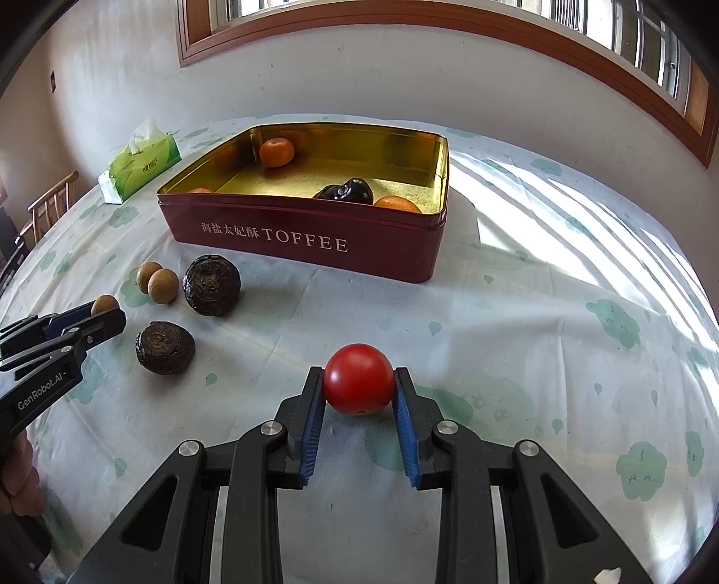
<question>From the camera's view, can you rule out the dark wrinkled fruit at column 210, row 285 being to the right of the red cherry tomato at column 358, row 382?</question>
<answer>Yes</answer>
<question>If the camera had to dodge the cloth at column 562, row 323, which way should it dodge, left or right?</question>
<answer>Left</answer>
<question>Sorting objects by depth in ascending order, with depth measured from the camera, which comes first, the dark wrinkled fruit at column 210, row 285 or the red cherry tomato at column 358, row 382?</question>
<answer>The red cherry tomato</answer>
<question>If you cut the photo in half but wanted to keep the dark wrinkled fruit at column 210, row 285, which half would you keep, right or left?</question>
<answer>Left</answer>
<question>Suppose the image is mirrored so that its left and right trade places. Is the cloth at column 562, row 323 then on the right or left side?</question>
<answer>Left</answer>
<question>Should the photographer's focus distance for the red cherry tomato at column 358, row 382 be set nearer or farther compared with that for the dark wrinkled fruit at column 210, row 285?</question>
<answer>Nearer</answer>
